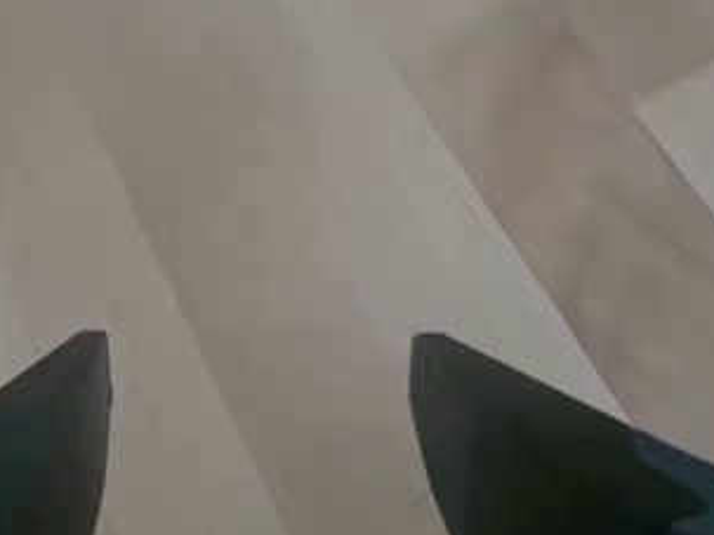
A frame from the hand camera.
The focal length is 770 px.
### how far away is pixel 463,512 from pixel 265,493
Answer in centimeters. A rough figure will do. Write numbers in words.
Twelve centimetres

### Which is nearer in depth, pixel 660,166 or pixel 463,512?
Pixel 463,512

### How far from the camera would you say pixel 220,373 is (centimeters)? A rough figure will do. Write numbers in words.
Twenty-two centimetres

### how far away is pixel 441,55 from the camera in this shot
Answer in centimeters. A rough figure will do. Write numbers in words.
Twenty-four centimetres

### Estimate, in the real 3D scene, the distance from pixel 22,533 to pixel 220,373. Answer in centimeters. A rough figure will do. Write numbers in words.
Sixteen centimetres

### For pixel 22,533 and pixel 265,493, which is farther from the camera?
Pixel 265,493

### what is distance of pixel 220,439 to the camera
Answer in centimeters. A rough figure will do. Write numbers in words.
Twenty-one centimetres

